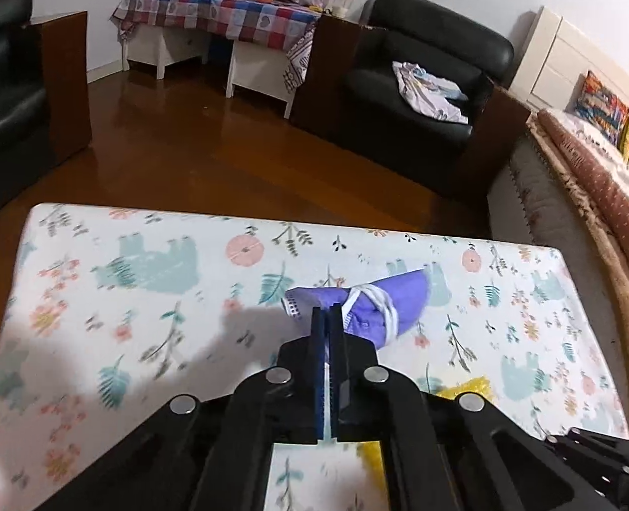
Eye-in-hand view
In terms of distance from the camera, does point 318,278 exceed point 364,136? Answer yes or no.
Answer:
no
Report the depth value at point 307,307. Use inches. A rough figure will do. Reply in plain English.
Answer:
6 inches.
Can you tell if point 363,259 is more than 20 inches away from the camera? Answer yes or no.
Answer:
no
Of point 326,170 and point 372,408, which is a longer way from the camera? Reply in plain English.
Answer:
I think point 326,170.
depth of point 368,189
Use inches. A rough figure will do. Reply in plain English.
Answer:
Somewhere near 45 inches.
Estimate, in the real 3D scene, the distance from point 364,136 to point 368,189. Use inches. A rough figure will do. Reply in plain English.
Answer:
approx 10 inches
